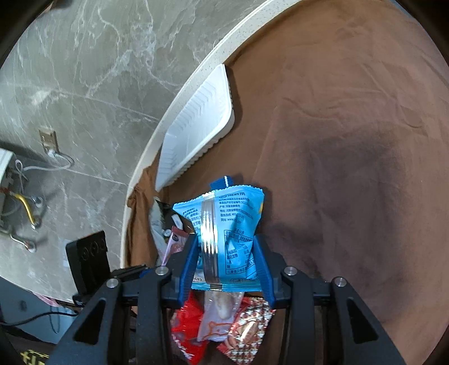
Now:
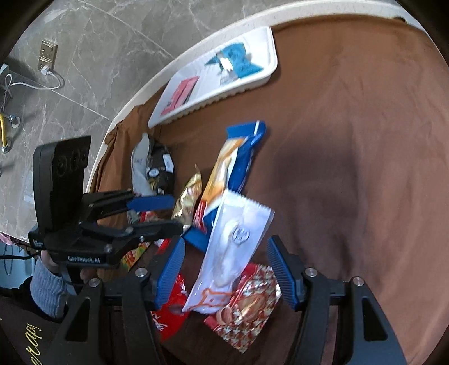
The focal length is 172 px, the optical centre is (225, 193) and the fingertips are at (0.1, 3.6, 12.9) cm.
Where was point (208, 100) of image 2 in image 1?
[194, 157]
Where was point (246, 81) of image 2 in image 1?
[216, 132]
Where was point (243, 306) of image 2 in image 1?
[242, 332]
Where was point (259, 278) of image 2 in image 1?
[253, 307]
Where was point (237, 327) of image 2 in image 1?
[241, 349]
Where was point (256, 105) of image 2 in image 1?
[228, 153]
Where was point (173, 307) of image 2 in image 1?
[192, 340]
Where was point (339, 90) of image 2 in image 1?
[289, 110]
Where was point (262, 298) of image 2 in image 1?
[255, 324]
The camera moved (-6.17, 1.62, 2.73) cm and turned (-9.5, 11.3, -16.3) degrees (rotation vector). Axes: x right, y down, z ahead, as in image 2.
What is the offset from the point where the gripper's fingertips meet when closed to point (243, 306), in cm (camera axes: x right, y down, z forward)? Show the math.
In image 1: (242, 332)
Lens distortion: too large to triangulate
Estimated depth: about 11.8 cm
Right of the camera: about 1.5 cm
Down from the camera: about 9.2 cm
From the fingertips = (right, down, depth) - fingertips = (1.5, 9.2, 11.8) - (0.1, 3.6, 12.9) = (1.4, 5.6, -1.1) cm
Between the fingers? no
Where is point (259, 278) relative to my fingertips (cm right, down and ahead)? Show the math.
In image 1: (253, 307)
Lens distortion: too large to triangulate
Estimated depth: about 12.8 cm
Right of the camera: about 2.9 cm
Down from the camera: about 7.0 cm
From the fingertips = (right, down, depth) - fingertips = (2.9, 7.0, 12.8) - (0.1, 3.6, 12.9) = (2.8, 3.4, -0.1) cm
Between the fingers? no
